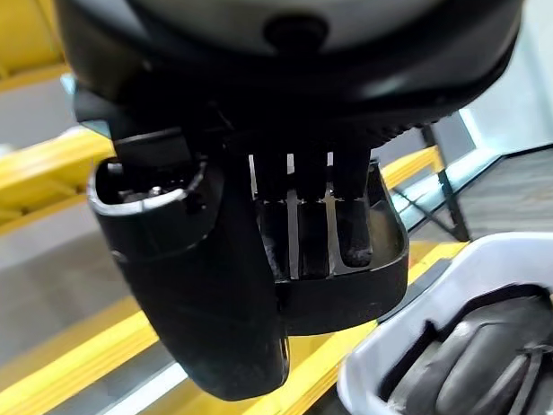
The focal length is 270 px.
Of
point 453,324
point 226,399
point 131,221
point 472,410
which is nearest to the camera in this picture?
point 131,221

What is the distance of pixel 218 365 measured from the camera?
0.081 meters

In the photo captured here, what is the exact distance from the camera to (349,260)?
9.4 centimetres

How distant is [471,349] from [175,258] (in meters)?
0.502

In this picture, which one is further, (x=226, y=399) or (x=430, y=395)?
(x=430, y=395)

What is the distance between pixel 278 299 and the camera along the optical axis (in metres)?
0.091

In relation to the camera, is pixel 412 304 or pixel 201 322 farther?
pixel 412 304

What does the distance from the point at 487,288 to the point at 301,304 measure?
55.6 centimetres

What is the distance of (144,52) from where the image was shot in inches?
1.92

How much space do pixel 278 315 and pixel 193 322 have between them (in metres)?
0.027

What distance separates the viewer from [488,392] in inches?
13.13

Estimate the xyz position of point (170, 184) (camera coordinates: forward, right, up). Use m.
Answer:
(0.063, -0.025, 0.005)

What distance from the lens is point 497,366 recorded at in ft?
1.169

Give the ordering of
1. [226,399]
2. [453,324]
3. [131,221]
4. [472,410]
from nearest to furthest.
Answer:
[131,221], [226,399], [472,410], [453,324]

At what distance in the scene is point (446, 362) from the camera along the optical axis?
39.9 centimetres

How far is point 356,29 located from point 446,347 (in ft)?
1.708

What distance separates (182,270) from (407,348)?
479mm

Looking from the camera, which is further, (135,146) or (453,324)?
(453,324)

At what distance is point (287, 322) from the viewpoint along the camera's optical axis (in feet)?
0.313

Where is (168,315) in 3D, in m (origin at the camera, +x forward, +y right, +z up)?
(0.071, -0.029, -0.029)

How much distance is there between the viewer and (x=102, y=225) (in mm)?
61

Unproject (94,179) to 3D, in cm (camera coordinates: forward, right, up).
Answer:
(6.3, -4.1, 0.6)

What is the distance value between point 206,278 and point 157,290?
0.013 metres
